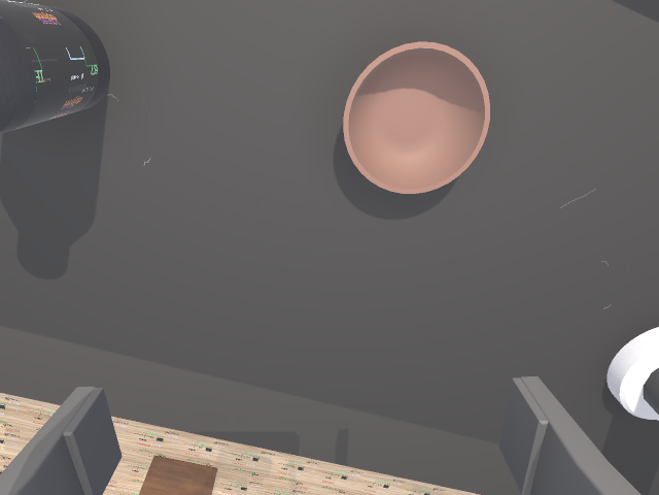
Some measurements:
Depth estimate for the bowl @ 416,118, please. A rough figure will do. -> Approximately 26 centimeters.
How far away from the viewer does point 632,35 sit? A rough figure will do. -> Around 25 centimeters.
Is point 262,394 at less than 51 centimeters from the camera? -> yep
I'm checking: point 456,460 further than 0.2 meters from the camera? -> yep
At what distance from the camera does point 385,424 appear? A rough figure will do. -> The depth is 38 centimeters.
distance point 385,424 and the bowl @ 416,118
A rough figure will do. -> Estimated: 27 centimeters.
